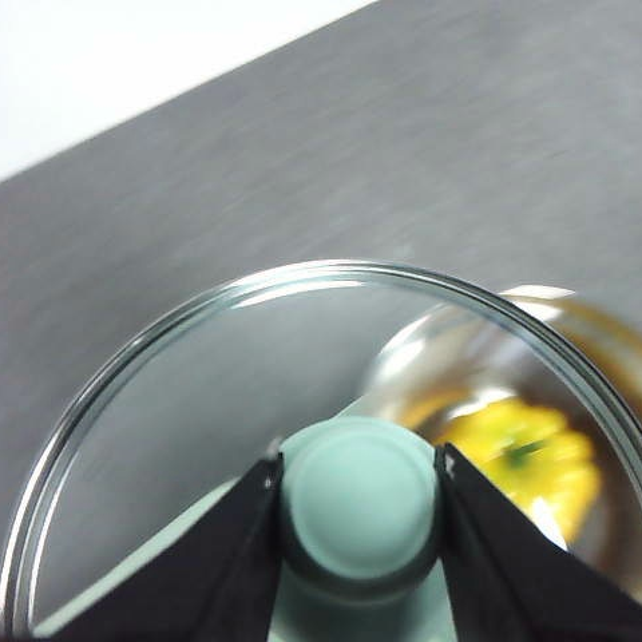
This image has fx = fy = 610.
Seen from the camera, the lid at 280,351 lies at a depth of 0.44 meters.
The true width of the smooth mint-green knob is 0.03 meters.
